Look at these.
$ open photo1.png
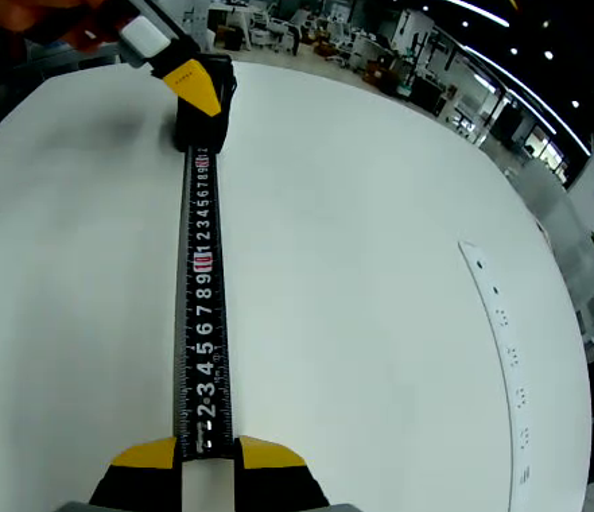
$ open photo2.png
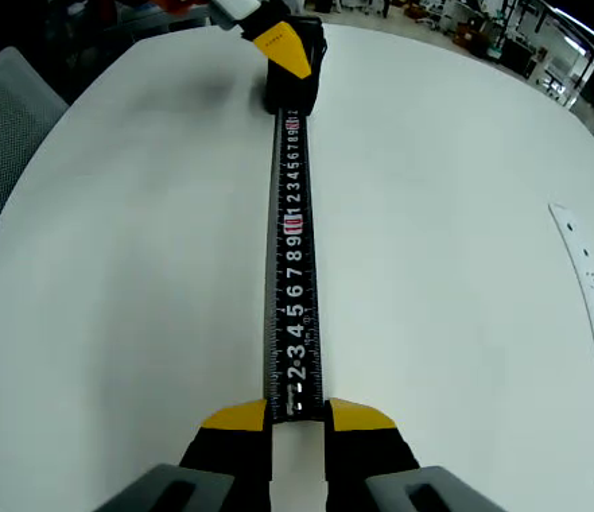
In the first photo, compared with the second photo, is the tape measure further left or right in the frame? Left
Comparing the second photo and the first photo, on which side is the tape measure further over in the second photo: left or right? Right
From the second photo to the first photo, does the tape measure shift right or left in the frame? Left
